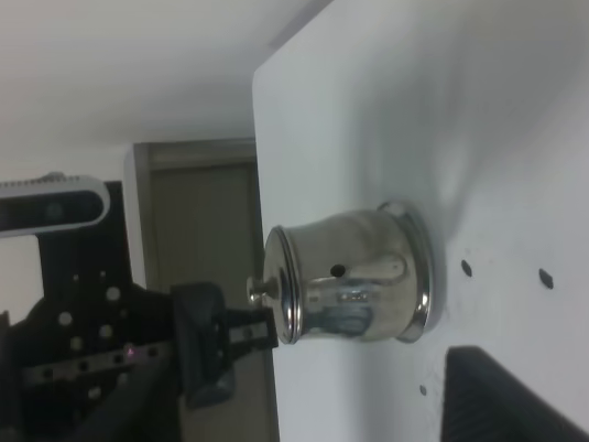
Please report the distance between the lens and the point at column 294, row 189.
75.8 cm
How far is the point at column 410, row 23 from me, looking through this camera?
46.2 cm
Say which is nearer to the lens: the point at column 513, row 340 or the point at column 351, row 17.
the point at column 513, row 340
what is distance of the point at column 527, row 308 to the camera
34.5 cm
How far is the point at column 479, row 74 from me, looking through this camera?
38.0 cm
